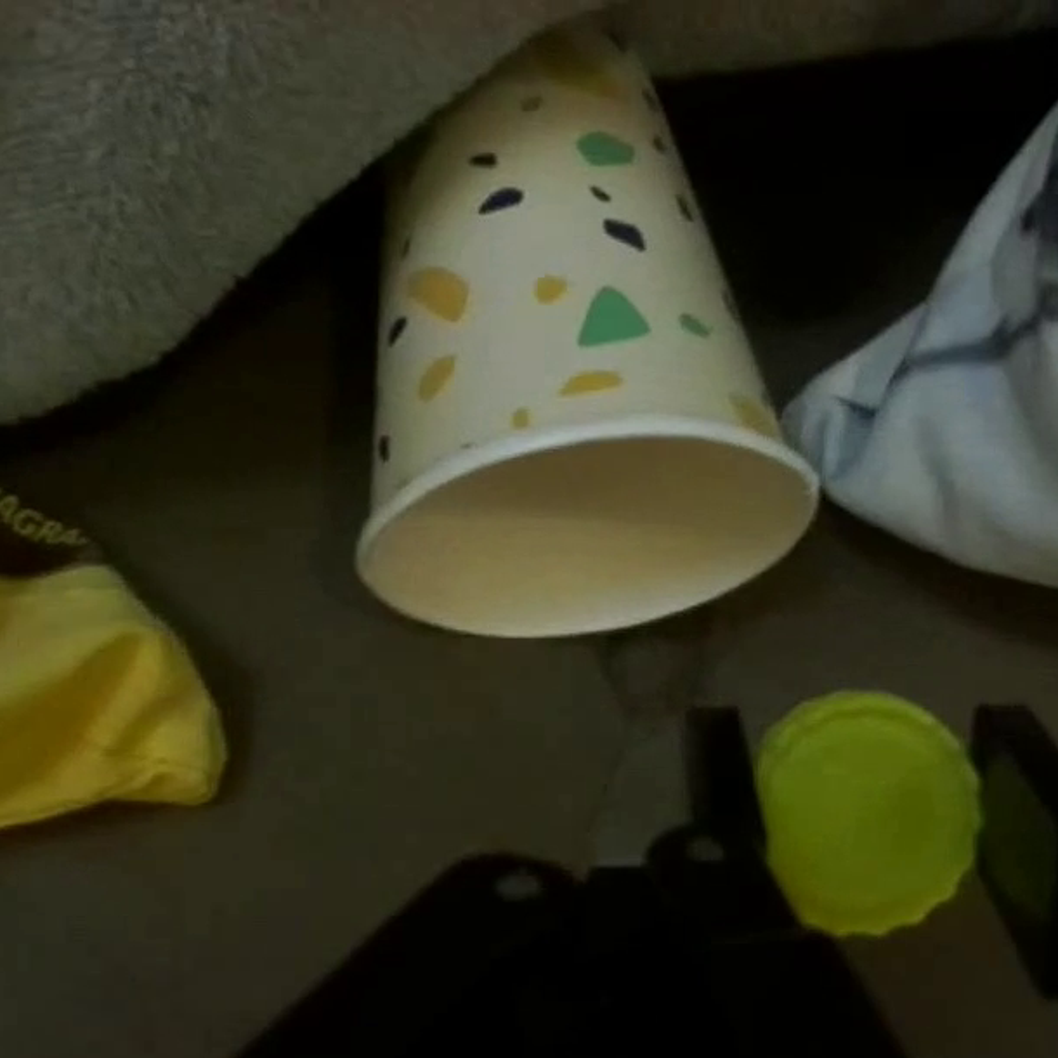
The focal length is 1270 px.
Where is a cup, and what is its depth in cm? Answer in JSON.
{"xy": [594, 488], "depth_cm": 27.8}
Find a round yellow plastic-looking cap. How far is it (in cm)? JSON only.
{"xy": [871, 795], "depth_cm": 16.6}
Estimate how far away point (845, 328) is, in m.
0.33
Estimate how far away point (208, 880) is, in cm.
25.9
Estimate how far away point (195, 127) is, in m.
0.20
